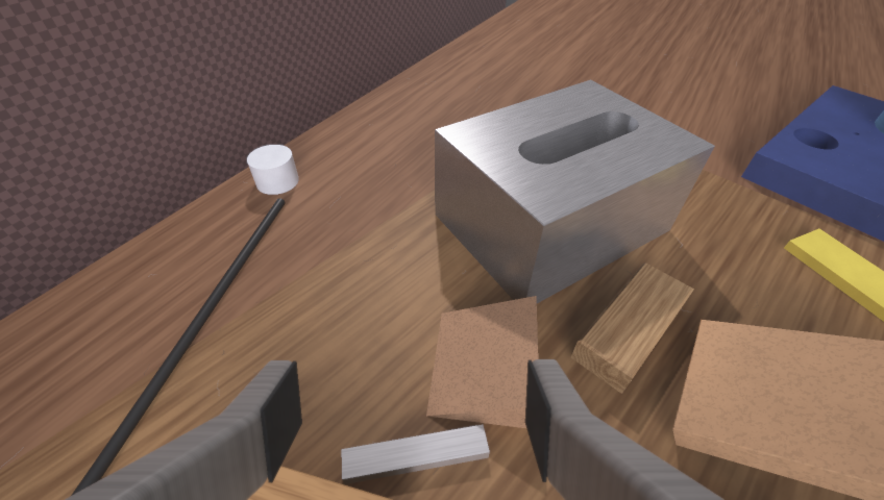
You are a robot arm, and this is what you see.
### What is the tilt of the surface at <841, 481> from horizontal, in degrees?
roughly 90°

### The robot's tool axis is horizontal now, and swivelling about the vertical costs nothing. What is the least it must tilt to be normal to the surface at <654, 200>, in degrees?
roughly 0°

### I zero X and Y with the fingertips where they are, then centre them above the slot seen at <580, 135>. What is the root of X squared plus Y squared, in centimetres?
roughly 20 centimeters

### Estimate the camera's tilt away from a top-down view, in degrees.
roughly 44°

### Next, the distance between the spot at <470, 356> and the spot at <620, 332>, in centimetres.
roughly 8 centimeters

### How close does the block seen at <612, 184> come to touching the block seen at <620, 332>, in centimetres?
roughly 2 centimeters

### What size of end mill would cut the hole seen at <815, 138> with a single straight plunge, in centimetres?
roughly 3 centimeters

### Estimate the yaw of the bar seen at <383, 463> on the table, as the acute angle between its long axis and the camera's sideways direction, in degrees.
roughly 10°

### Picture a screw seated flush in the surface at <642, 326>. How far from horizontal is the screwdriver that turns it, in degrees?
roughly 90°

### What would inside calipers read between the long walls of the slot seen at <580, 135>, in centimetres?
roughly 3 centimeters

